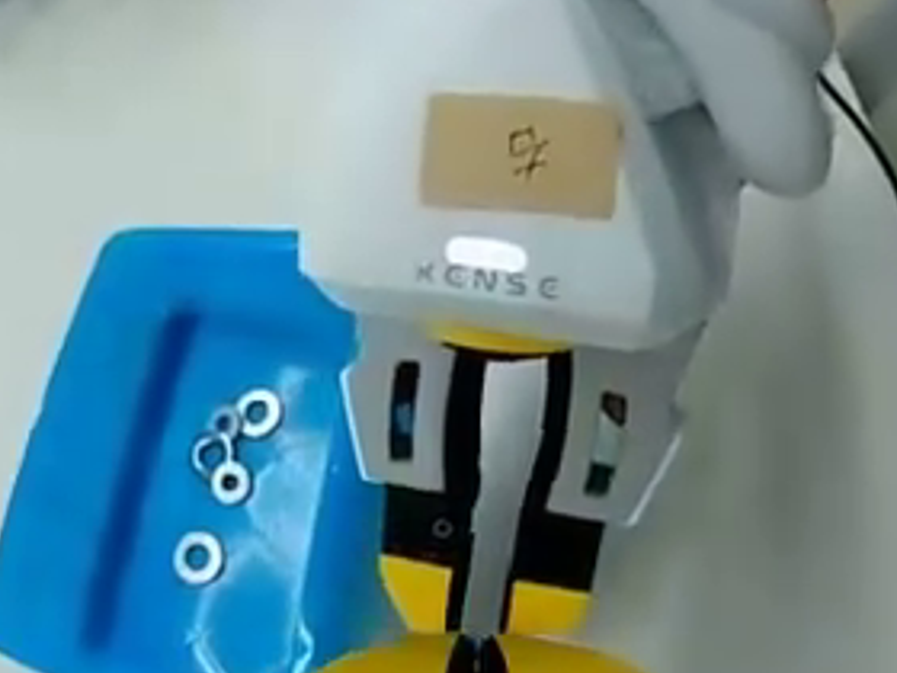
### How long is the tan sticker in actual size?
about 2.5 cm

### depth of the tan sticker
about 8.4 cm

